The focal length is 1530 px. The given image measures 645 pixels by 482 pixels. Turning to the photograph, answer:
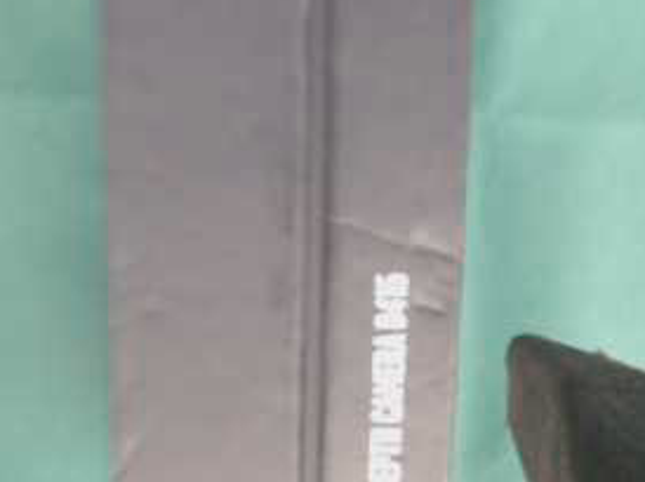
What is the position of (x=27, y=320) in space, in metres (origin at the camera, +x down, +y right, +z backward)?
(0.017, -0.064, -0.330)

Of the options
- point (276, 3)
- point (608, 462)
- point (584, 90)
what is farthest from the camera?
point (584, 90)

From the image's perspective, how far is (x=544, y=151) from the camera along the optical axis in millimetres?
317

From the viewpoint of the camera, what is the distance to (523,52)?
312 mm

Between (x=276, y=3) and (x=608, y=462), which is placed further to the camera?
(x=276, y=3)

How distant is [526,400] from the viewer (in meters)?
0.16

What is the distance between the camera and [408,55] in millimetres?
222

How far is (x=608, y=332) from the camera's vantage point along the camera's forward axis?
32.6 cm

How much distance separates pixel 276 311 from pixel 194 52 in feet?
0.14

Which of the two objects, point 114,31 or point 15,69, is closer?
point 114,31

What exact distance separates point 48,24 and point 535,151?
10.3cm

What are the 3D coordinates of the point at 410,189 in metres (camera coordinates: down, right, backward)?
(-0.008, 0.013, -0.228)

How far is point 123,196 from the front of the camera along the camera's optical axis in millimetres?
230

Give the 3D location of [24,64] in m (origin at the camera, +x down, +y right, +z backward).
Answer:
(-0.036, -0.061, -0.316)

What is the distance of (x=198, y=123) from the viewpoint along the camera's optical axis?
226 millimetres

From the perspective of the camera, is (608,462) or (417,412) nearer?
(608,462)

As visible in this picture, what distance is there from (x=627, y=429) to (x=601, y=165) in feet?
0.66

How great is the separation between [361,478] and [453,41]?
2.74 inches

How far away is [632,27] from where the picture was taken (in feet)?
1.01

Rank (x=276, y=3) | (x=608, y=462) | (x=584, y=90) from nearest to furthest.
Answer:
(x=608, y=462)
(x=276, y=3)
(x=584, y=90)

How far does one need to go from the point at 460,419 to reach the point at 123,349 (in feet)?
0.38

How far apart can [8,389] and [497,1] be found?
0.13 m

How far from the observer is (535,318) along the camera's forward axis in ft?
1.07
